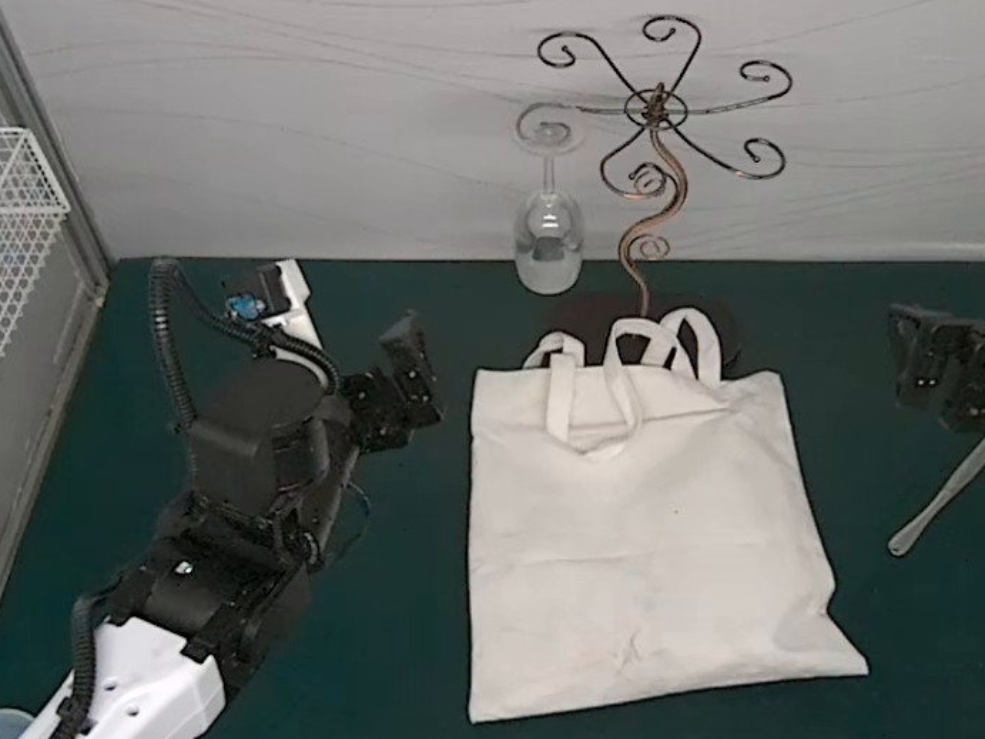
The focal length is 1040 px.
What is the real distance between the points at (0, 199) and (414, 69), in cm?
47.8
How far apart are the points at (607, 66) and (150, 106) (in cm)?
48.6
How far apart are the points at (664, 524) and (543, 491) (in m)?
0.127
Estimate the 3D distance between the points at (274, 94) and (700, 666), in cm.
71.6
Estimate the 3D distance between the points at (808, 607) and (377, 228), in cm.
64.0
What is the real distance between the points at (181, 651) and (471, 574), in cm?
45.1
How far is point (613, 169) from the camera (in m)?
0.856
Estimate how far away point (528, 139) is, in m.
0.879
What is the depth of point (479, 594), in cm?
93.4
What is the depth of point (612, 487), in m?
1.007
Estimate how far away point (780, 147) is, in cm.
88.3
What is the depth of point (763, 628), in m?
0.889
